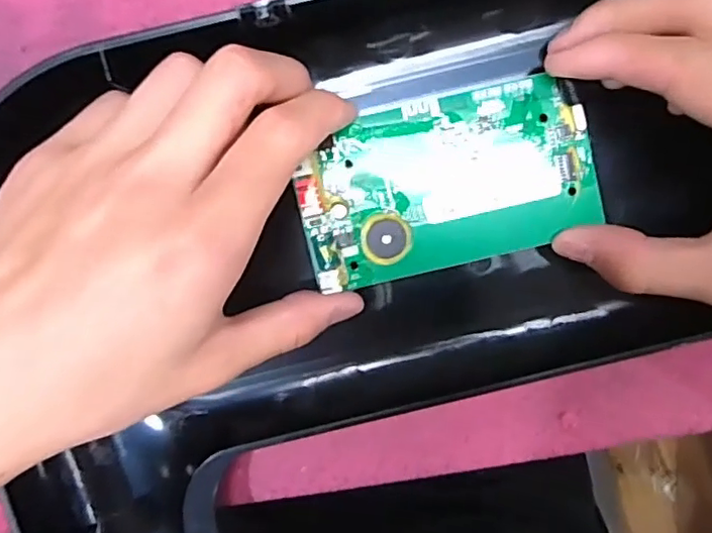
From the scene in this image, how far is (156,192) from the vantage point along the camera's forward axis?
0.166 metres

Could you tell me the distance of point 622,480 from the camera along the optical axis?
33.93 inches

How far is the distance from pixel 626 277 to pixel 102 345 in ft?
0.536

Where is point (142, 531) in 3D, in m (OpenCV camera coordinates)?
(-0.084, 0.105, 0.241)

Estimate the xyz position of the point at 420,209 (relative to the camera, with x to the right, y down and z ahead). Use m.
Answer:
(0.024, -0.021, 0.217)

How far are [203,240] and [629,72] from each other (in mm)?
140

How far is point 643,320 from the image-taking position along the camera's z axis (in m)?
0.221

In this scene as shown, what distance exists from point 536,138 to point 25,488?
0.214 m

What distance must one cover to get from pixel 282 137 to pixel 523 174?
9.1 cm

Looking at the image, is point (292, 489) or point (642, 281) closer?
point (642, 281)

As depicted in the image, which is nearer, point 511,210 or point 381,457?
point 511,210

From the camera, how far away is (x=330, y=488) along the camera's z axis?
9.57 inches

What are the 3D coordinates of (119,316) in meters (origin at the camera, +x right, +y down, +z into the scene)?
(-0.063, 0.013, 0.163)

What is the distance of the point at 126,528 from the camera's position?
0.238 meters

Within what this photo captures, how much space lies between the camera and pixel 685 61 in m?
0.174

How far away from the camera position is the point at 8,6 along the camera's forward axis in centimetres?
22.6

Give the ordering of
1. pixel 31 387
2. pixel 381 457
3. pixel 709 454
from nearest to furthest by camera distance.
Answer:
pixel 31 387
pixel 381 457
pixel 709 454

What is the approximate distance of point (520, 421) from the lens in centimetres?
23.8

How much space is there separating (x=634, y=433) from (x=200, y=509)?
0.174m

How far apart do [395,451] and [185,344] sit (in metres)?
0.107

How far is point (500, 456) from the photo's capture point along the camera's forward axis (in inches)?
9.42

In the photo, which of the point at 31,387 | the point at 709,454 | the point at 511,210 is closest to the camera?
the point at 31,387

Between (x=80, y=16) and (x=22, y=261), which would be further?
(x=80, y=16)
